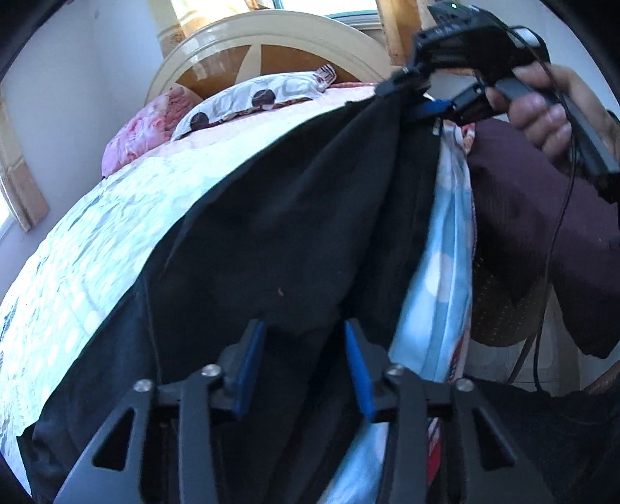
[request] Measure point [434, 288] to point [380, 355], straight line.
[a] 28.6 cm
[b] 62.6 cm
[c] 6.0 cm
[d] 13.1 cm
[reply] c
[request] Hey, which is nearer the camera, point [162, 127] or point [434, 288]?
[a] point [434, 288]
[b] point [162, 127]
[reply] a
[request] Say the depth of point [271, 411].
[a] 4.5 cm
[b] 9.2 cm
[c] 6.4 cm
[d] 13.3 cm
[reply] b
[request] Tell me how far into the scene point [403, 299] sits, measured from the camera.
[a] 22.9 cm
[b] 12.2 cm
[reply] b
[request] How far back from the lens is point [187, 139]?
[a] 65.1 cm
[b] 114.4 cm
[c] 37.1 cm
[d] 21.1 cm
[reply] a
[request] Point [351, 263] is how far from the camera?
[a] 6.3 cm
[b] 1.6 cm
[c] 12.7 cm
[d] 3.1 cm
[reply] c
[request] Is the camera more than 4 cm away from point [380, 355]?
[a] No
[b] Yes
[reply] b
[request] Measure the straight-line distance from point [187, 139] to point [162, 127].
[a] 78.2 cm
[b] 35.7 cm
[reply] b
